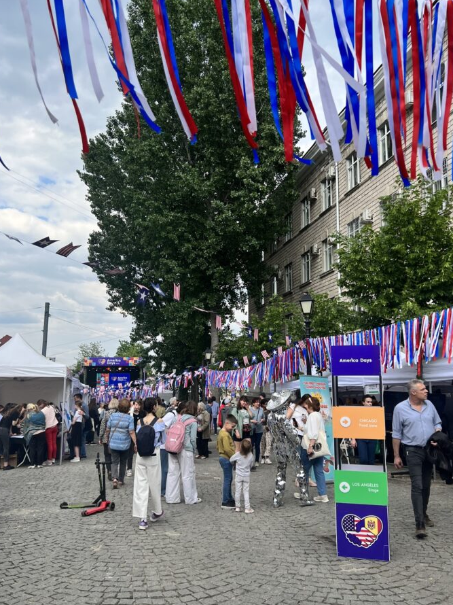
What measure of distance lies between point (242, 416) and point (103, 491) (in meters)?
4.64

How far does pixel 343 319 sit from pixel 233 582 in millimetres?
13231

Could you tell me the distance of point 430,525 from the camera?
276 inches

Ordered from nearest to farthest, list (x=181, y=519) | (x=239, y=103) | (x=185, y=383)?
(x=239, y=103), (x=181, y=519), (x=185, y=383)

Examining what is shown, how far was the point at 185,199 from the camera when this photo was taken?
26074 millimetres

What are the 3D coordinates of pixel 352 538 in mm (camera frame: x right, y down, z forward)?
(1454, 2717, 5776)

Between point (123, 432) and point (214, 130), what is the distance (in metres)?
18.7

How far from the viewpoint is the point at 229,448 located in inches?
339

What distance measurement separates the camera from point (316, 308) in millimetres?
19022

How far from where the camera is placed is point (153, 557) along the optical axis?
5.78 meters

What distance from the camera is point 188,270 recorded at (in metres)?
26.3

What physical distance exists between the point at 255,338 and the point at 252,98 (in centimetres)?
1855

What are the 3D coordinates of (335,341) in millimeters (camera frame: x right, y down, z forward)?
(2734, 985, 12735)

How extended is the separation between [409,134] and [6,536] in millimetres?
17535

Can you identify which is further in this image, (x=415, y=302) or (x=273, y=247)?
(x=273, y=247)

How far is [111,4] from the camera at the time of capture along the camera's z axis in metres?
4.46

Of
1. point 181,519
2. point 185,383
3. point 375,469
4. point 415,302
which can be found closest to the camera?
point 375,469

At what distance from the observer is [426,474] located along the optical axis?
6.67 metres

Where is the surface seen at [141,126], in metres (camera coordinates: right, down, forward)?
(-4.30, -8.89, 25.97)

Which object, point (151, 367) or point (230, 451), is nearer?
point (230, 451)

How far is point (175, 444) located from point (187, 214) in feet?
60.7

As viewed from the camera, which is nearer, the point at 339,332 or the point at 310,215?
the point at 339,332

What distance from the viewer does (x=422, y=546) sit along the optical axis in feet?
19.8
